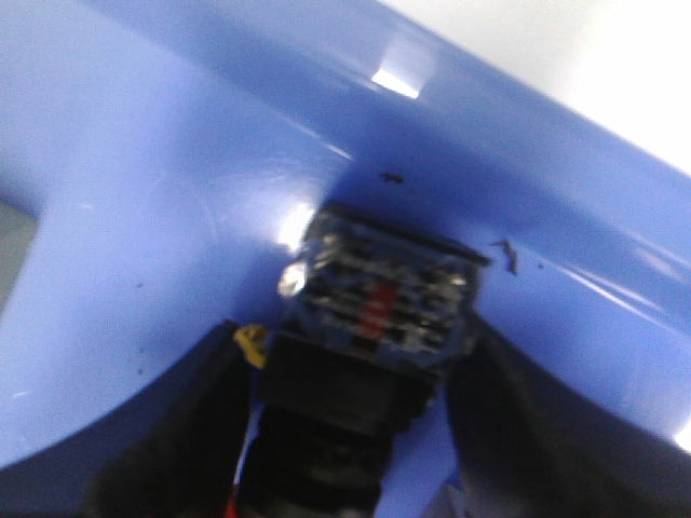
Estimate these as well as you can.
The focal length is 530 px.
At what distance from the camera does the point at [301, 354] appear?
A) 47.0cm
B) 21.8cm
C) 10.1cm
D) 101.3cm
C) 10.1cm

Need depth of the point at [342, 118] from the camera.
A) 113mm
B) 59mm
A) 113mm

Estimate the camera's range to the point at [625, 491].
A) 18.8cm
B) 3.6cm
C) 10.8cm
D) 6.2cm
D) 6.2cm

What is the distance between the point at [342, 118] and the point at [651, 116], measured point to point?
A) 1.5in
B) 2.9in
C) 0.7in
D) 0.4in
B) 2.9in

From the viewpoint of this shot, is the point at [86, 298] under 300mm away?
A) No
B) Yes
B) Yes

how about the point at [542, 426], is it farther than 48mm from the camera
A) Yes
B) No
A) Yes

